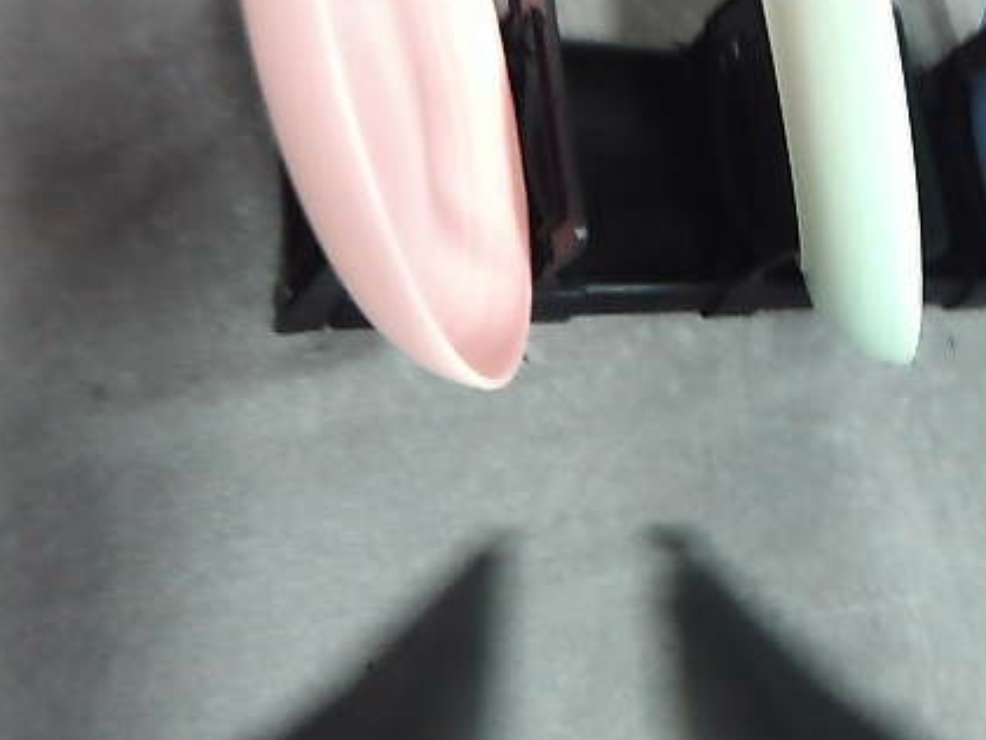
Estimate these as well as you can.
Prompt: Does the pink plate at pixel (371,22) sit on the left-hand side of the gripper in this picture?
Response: Yes.

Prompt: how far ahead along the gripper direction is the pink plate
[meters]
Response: The gripper's remaining advance to be level with the pink plate is 0.231 metres.

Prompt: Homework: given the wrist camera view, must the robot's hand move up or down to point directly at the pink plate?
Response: The gripper, to aim squarely at the pink plate, must move in the image up.

